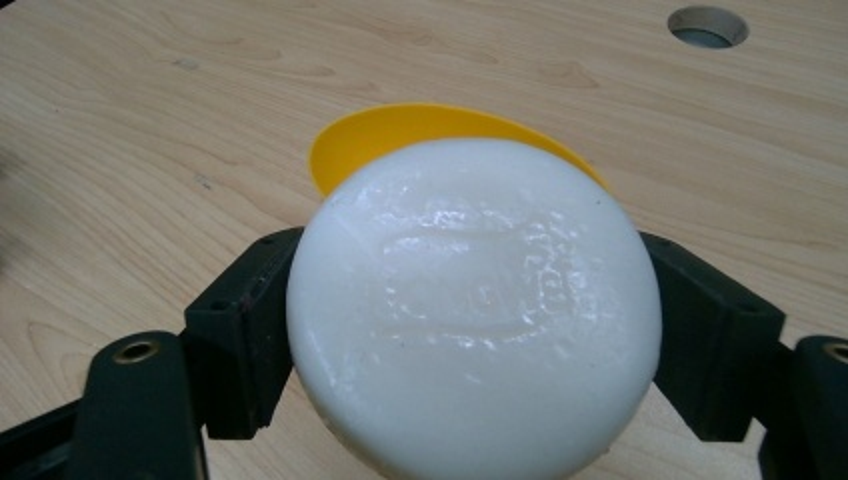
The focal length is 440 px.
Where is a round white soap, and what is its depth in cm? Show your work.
Location: (473, 309)
Edges: (287, 309), (659, 309)
Apparent size = 659 − 287 = 372 px
Real size ≈ 6.2 cm
Distance = focal length × real size / apparent size = 440 × 6.2 / 372 = 7.3 cm
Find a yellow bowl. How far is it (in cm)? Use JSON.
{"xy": [387, 127], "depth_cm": 19.5}
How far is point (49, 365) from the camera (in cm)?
20.1
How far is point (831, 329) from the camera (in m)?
0.18
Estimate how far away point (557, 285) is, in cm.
6.9
